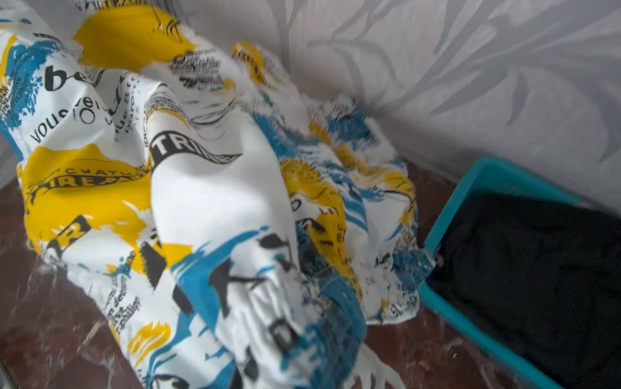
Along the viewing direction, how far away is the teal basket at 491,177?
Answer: It's roughly 21.2 inches from the lens.
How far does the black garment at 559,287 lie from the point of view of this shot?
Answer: Approximately 17.5 inches.
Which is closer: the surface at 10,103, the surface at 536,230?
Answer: Pretty sure it's the surface at 10,103.
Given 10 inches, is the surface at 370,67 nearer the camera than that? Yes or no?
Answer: no
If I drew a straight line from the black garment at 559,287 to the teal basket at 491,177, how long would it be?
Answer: ~6.6 inches
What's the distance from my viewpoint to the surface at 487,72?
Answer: The depth is 19.7 inches.
